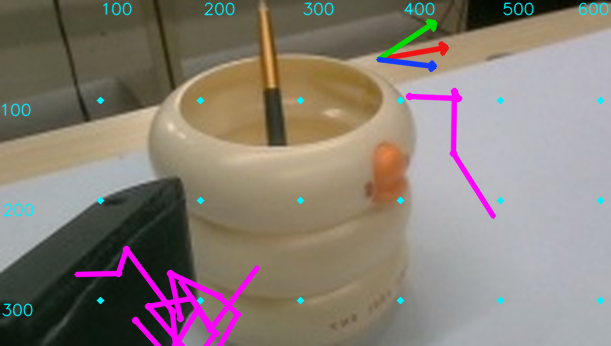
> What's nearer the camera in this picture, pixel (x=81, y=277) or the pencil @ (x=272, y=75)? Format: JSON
{"answer": "pixel (x=81, y=277)"}
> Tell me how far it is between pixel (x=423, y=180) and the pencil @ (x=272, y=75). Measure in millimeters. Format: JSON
{"answer_mm": 134}
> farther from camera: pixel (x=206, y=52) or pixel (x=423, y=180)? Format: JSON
{"answer": "pixel (x=206, y=52)"}
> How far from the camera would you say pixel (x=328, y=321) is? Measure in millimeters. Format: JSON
{"answer_mm": 234}
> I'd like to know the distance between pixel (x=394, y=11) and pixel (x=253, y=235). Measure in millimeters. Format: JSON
{"answer_mm": 1707}
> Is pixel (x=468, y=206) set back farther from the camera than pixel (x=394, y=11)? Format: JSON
{"answer": false}
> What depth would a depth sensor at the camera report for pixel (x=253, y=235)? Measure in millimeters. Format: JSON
{"answer_mm": 215}
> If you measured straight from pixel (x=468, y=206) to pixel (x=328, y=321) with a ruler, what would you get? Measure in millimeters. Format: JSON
{"answer_mm": 129}
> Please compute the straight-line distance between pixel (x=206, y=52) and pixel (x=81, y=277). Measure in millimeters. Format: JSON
{"answer_mm": 1565}
